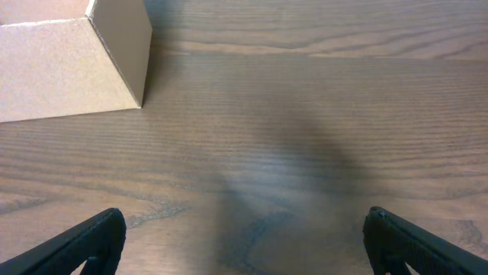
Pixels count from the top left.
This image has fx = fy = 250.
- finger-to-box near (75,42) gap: 181 millimetres
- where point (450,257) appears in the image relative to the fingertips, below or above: below
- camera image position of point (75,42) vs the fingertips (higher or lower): higher
